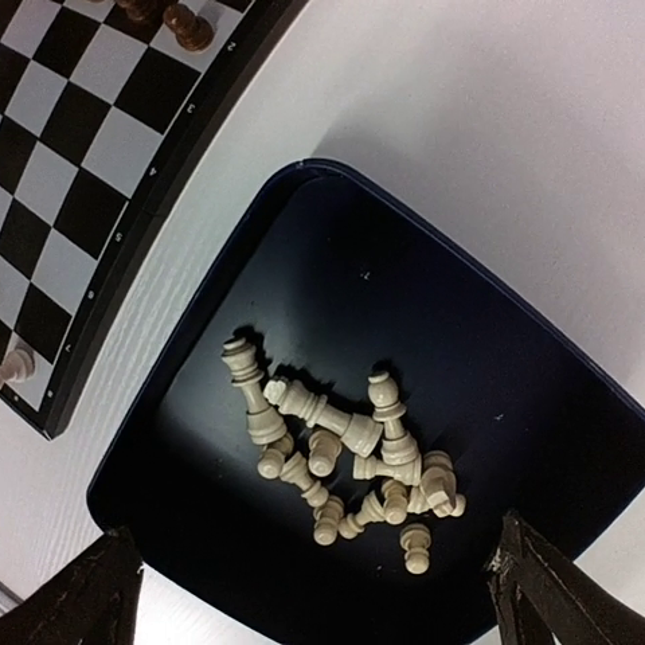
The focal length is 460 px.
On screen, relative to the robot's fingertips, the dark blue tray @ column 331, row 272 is higher.
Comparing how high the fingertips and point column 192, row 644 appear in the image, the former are higher.
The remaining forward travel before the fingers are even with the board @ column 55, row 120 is 14.7 centimeters.
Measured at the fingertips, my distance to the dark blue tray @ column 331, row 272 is 12.8 centimeters.
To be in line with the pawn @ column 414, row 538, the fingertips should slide 5.1 centimeters right.
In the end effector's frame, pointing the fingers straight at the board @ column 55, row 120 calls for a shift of 12.3 centimeters left and 9.4 centimeters up.
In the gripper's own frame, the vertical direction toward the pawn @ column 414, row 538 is down.
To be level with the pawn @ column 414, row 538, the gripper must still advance 8.1 centimeters.
